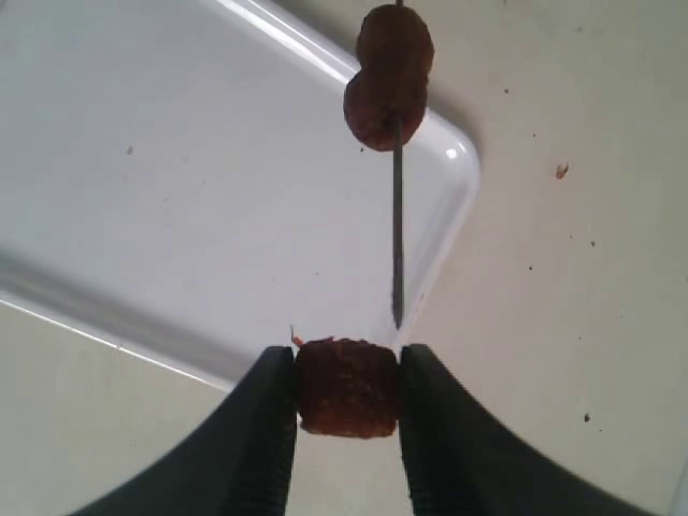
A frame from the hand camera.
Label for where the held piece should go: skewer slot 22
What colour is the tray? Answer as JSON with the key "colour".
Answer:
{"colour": "white"}
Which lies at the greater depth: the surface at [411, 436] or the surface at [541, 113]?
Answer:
the surface at [541, 113]
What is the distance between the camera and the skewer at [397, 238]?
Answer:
320 mm
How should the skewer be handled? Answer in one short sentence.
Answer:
Keep its pointed end away from people and avoid pushing sideways on it so it doesn't bend or snap.
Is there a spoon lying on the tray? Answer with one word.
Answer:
No
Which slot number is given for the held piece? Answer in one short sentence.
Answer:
The held piece should go to slot 22.
